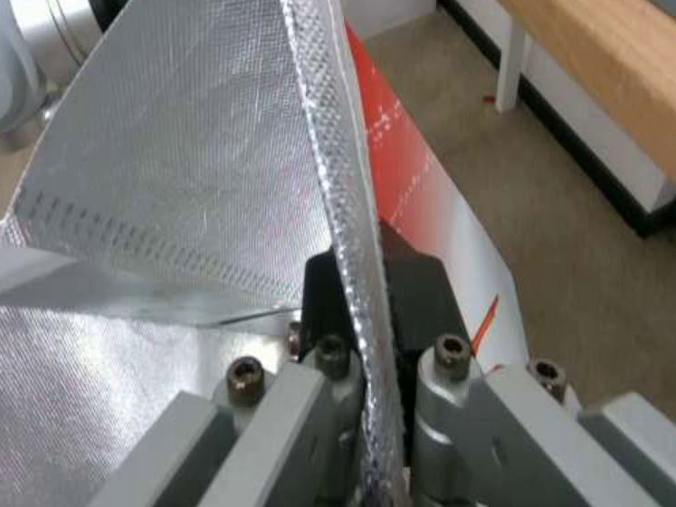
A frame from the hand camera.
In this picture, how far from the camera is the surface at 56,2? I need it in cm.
33
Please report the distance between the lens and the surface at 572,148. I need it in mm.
1128
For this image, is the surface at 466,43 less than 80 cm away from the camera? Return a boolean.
False
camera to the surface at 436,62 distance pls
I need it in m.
1.38
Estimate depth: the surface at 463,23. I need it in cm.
144
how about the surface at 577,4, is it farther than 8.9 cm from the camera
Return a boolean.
True
